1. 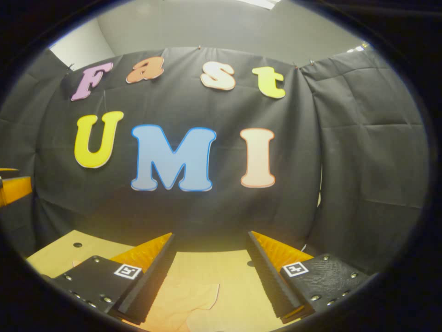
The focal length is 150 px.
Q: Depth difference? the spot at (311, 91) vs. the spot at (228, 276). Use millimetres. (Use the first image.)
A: 243 millimeters
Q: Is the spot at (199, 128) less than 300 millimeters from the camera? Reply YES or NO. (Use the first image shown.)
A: NO
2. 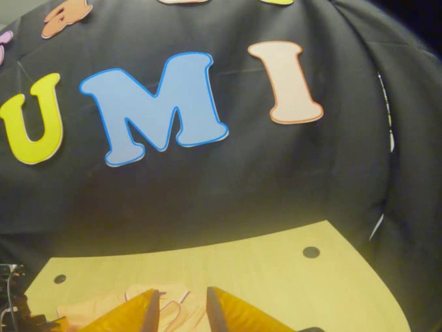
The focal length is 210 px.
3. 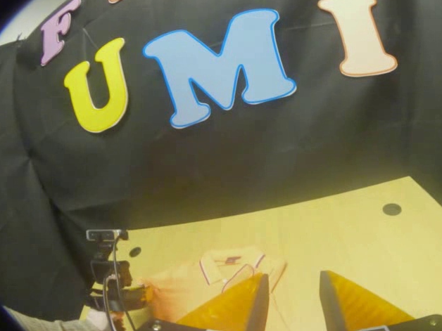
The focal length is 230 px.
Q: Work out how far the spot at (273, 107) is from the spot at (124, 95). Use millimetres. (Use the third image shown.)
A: 462 millimeters
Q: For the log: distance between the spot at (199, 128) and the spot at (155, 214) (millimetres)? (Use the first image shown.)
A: 488 millimeters
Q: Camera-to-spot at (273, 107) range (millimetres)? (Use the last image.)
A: 582 millimeters
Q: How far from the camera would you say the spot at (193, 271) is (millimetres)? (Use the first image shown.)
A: 417 millimeters
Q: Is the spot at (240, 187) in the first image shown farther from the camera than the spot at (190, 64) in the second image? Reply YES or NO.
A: YES
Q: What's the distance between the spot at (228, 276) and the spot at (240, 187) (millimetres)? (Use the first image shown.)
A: 444 millimeters
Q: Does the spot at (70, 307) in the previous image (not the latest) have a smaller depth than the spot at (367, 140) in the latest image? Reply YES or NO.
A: YES
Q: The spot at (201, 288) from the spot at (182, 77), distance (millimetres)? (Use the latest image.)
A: 606 millimeters
